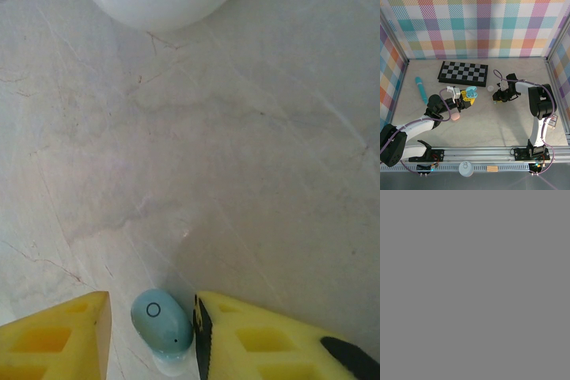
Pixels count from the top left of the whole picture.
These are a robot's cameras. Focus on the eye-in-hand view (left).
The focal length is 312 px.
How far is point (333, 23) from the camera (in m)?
0.057
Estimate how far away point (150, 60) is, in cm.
8.5
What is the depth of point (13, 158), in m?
0.150
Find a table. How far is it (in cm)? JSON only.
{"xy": [214, 158], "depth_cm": 7.9}
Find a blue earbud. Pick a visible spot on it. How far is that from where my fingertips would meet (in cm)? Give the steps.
Where the fingertips would meet: pixel (152, 308), depth ≈ 9.3 cm
Blue earbud: pixel (161, 323), depth ≈ 9.0 cm
Ahead = object depth - fingertip depth = 9.0 - 9.3 = -0.3 cm
Right of the fingertips ≈ 0.2 cm
Down from the fingertips ≈ 0.3 cm
Distance = √(ahead² + right² + down²) = √((-0.3)² + 0.2² + 0.3²) = 0.5 cm
